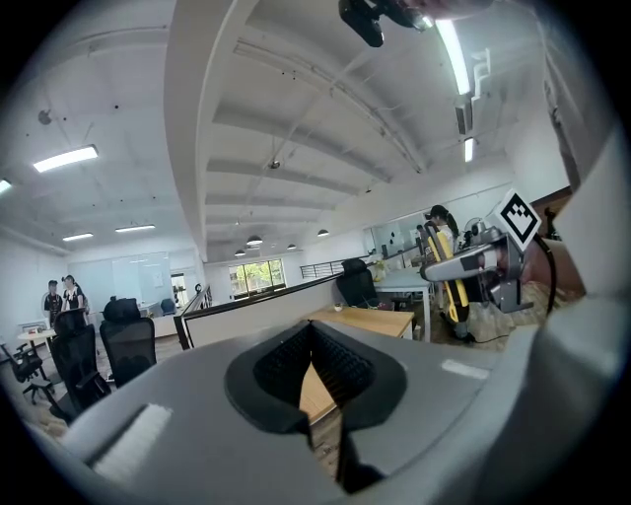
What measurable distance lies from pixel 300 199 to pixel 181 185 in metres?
4.973

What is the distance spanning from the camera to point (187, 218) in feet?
5.809

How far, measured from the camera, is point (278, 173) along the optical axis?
3797mm

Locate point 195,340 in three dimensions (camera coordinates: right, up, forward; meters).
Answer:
(-0.783, -0.601, 0.742)

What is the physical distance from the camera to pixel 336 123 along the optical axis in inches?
94.07

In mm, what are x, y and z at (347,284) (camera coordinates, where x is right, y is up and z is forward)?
(357, -359, 1520)

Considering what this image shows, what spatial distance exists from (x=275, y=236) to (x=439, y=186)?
21.660 feet

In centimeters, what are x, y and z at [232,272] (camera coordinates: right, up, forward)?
(-337.7, -92.3, 569.0)

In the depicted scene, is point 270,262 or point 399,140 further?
point 270,262

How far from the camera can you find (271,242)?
633.9 cm

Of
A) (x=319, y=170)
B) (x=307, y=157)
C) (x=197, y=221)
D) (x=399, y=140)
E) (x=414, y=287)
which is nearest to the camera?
(x=414, y=287)

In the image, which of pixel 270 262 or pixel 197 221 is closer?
pixel 197 221

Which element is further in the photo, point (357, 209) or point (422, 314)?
point (357, 209)

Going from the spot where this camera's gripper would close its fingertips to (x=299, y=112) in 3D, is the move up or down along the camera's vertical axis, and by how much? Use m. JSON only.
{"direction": "up", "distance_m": 2.437}

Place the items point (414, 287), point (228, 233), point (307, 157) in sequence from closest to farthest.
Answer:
point (414, 287) < point (307, 157) < point (228, 233)

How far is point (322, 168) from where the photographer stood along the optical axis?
404.0cm

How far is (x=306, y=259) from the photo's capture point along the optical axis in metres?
6.539

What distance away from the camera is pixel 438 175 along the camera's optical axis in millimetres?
3783

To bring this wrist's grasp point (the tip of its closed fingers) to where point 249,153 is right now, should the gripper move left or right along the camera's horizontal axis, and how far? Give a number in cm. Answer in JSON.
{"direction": "left", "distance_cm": 143.8}

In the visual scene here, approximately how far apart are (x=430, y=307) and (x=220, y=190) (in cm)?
586.5

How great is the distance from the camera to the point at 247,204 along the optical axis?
15.265 ft

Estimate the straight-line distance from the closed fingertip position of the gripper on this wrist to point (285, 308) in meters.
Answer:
1.182

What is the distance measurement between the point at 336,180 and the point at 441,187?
3636mm

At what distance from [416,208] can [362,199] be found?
89.33 inches

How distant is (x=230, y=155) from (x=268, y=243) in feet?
13.171

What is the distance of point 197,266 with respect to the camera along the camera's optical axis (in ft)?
14.174

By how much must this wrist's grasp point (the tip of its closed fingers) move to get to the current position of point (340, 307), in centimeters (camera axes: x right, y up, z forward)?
(22.3, -43.3, 110.3)
